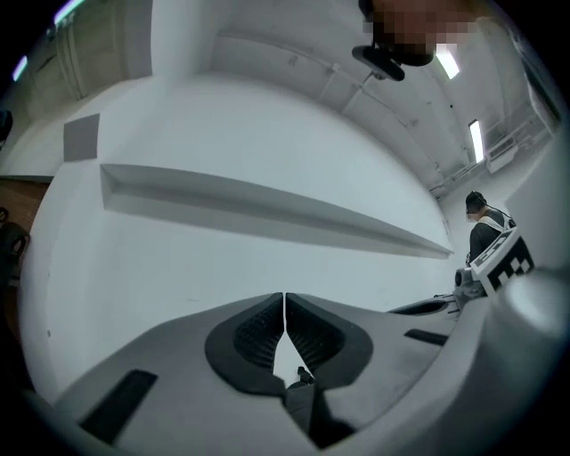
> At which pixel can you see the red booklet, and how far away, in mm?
can't see any red booklet
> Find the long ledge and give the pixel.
column 267, row 209
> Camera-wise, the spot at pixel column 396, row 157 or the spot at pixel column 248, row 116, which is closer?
the spot at pixel column 248, row 116
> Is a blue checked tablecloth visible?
no
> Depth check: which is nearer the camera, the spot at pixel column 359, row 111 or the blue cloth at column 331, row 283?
not in this picture
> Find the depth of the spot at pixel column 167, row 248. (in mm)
442mm
